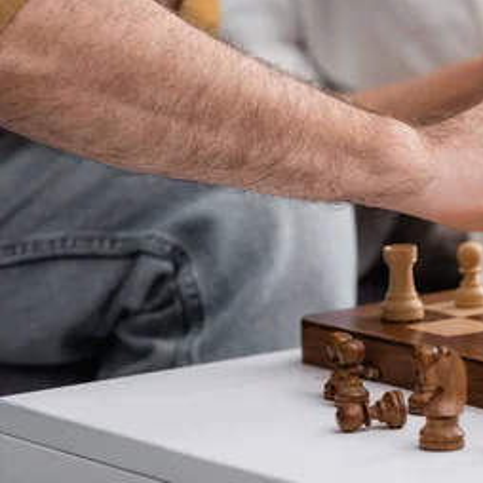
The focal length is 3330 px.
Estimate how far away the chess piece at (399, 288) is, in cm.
195.9
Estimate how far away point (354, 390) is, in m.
1.811
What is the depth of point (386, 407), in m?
1.788
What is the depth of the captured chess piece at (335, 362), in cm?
185.1
